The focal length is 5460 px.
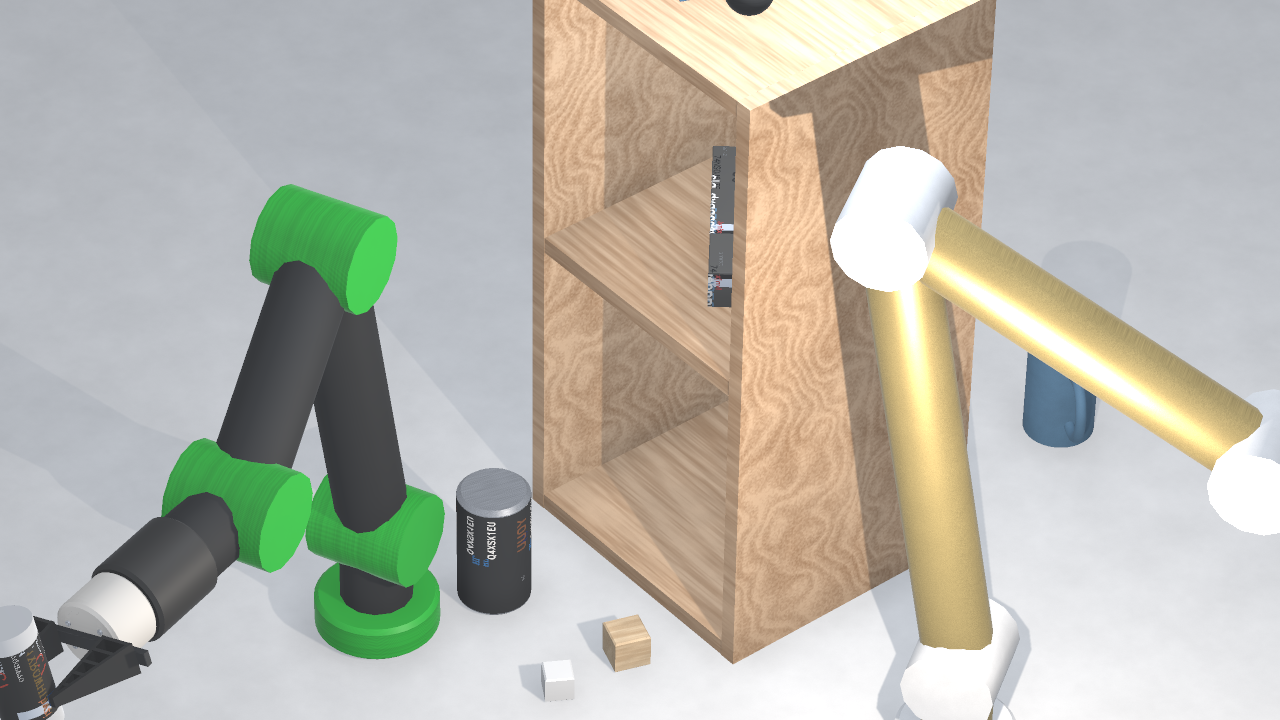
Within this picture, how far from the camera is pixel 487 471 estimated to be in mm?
4811

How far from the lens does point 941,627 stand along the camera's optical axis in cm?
458.8

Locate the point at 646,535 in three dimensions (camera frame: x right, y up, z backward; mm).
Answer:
(6, -158, -4908)

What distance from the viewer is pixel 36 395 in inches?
199.85

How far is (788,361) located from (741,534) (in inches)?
6.90

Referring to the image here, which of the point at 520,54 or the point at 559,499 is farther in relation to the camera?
the point at 520,54

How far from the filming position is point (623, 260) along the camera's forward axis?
4742 millimetres

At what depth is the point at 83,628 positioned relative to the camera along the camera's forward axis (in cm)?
429.4

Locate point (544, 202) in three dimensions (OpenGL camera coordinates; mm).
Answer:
(-83, 137, -4740)

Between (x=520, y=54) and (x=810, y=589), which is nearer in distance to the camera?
(x=810, y=589)

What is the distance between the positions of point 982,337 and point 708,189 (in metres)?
0.448

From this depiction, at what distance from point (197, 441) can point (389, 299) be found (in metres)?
0.797

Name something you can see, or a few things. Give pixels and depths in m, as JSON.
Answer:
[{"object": "can", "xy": [493, 541], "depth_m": 4.787}]

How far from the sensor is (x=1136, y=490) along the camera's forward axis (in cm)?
499.0

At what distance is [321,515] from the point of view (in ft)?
15.559

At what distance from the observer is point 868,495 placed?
15.756ft

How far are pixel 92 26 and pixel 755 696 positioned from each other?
118.9cm

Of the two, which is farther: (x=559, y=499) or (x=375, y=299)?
(x=559, y=499)
